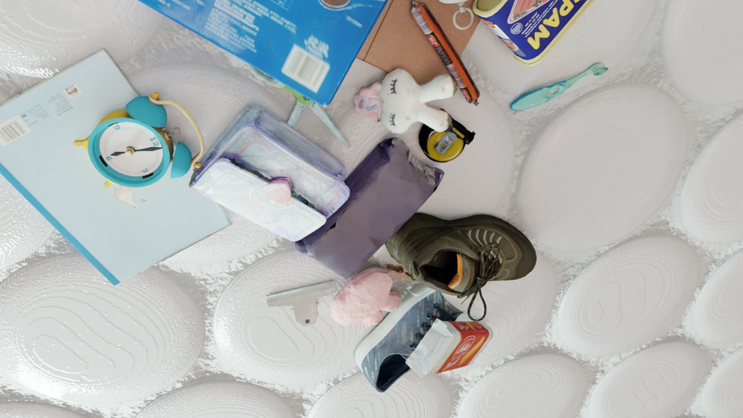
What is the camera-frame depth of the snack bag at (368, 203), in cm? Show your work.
Edges: (416, 157), (320, 263)
Actual size across the line of sight ~ 18.8 cm
Apparent size = sqrt((416 - 320)**2 + (263 - 157)**2) = 143 px
Focal length ~ 530 px
Depth = focal length * actual size / apparent size = 530 * 18.8 / 143 = 69.7 cm
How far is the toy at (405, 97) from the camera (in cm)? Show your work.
Edges: (354, 103), (450, 115)
Actual size across the line of sight ~ 11.5 cm
Apparent size = sqrt((450 - 354)**2 + (115 - 103)**2) = 97 px
Depth = focal length * actual size / apparent size = 530 * 11.5 / 97 = 62.8 cm
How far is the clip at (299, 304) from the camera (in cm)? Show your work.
Edges: (268, 305), (337, 289)
Actual size across the line of sight ~ 10.3 cm
Apparent size = sqrt((337 - 268)**2 + (305 - 289)**2) = 71 px
Depth = focal length * actual size / apparent size = 530 * 10.3 / 71 = 76.9 cm
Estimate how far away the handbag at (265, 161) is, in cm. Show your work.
Edges: (219, 137), (332, 215)
Actual size across the line of sight ~ 16.5 cm
Apparent size = sqrt((332 - 219)**2 + (215 - 137)**2) = 137 px
Depth = focal length * actual size / apparent size = 530 * 16.5 / 137 = 63.8 cm
